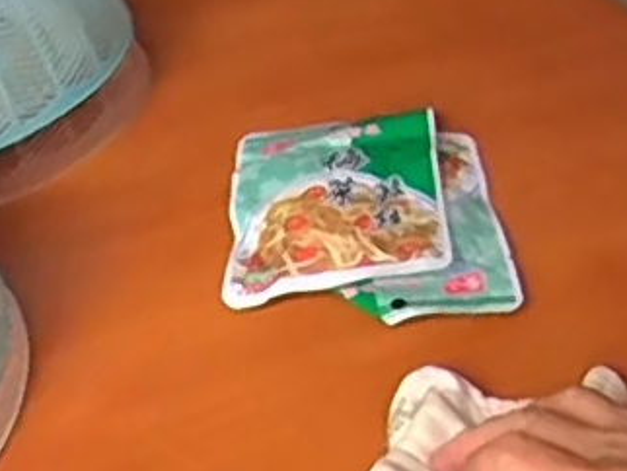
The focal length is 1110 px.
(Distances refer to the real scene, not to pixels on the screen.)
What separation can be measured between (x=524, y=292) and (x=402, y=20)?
24.4 centimetres

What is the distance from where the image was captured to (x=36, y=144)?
0.625 m

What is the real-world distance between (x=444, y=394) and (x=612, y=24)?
0.298m

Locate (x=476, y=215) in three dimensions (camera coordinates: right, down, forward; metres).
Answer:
(0.082, -0.010, 0.558)

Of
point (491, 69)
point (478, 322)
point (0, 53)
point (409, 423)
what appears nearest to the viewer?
point (409, 423)

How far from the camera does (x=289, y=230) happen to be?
548 millimetres

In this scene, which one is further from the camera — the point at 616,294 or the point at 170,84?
the point at 170,84

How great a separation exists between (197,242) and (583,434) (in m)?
0.252

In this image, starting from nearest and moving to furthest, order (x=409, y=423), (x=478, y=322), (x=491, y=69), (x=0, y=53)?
(x=409, y=423), (x=478, y=322), (x=0, y=53), (x=491, y=69)

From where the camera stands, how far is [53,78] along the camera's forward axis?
614 millimetres

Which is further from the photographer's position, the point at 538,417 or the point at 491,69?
the point at 491,69

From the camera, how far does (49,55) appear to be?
61.0cm

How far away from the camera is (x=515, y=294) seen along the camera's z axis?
50.8 centimetres

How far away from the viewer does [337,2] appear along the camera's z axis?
2.312 feet

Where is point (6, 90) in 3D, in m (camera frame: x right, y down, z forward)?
(-0.165, -0.078, 0.597)

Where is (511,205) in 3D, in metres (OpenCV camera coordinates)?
(0.101, -0.016, 0.567)

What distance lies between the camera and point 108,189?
62.7cm

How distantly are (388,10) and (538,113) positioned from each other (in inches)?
5.27

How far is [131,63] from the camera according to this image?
2.219 feet

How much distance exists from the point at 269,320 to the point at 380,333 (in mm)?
53

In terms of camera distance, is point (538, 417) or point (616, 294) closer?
point (538, 417)

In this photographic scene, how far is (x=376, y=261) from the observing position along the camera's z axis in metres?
0.521

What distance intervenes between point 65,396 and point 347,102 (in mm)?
274
